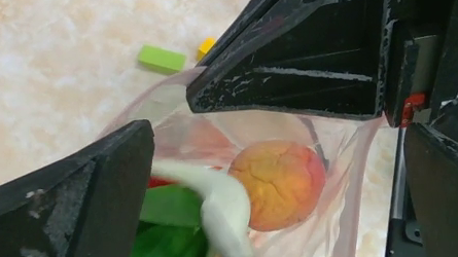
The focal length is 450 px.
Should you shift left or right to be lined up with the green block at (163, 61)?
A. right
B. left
B
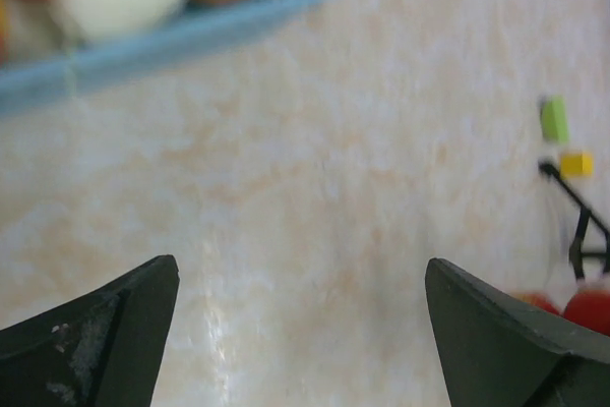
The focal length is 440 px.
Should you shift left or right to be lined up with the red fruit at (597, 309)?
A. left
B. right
B
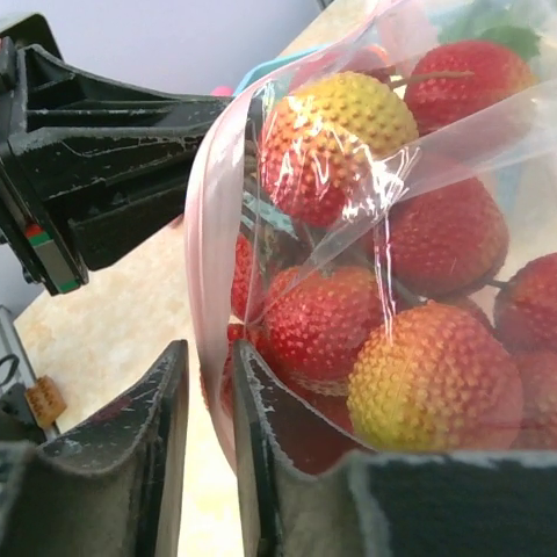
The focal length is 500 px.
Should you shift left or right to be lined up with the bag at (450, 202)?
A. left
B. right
B
